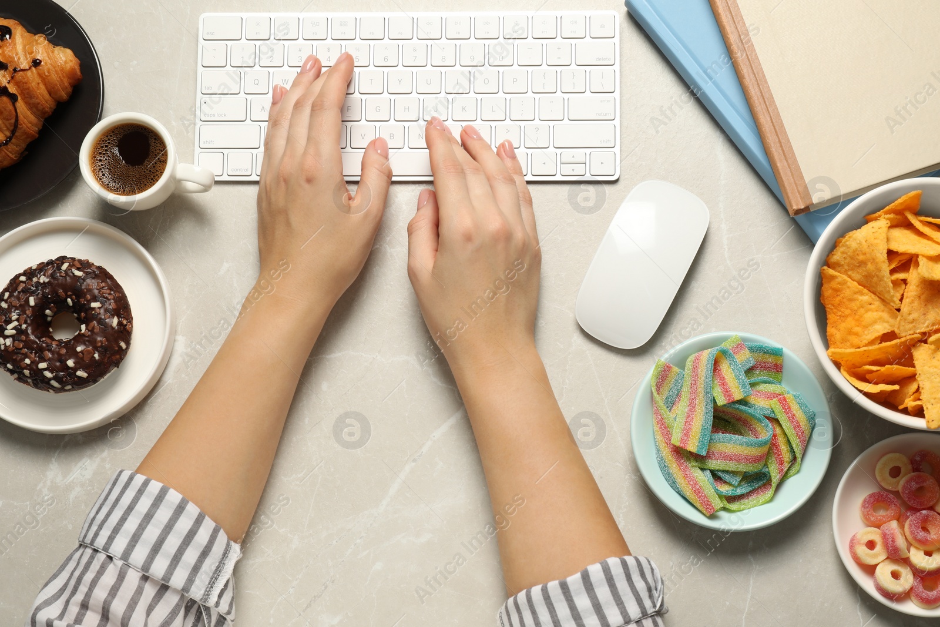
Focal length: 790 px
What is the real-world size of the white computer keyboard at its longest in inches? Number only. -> 11.2
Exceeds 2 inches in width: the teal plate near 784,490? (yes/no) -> Yes.
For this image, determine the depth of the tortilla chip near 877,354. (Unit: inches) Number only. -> 17.9
